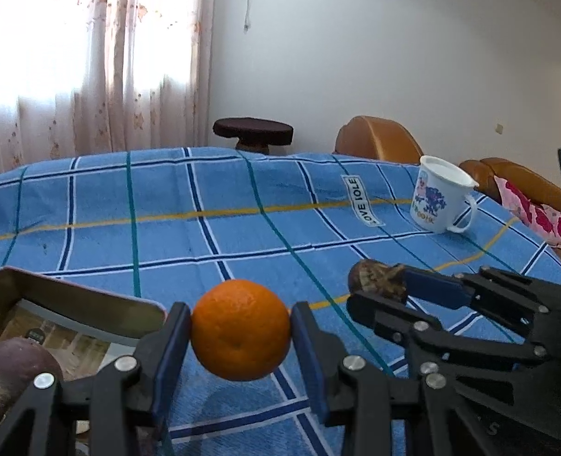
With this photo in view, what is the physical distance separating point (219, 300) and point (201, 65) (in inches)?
93.30

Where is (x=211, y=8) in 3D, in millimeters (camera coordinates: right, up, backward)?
(-488, 1831, -1773)

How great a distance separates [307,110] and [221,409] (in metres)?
2.476

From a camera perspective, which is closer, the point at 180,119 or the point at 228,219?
the point at 228,219

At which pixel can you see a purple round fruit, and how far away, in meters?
(17, 373), 0.076 meters

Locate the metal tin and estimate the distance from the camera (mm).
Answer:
(17,287), 135 mm

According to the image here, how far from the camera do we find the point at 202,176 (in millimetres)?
338

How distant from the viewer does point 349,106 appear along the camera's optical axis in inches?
89.22

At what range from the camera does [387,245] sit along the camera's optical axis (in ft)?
1.097

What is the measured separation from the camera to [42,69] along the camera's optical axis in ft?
2.197

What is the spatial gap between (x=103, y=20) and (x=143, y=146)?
828 mm

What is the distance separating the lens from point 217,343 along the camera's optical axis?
104 mm

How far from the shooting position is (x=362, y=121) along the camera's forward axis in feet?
4.816

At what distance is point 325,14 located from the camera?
74.70 inches

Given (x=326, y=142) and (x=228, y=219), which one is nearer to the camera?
(x=228, y=219)

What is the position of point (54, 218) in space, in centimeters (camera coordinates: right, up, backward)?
(-25.9, 1.4, -25.2)

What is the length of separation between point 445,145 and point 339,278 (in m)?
2.676

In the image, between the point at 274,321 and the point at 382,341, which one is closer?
the point at 274,321

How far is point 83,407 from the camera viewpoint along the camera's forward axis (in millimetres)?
52
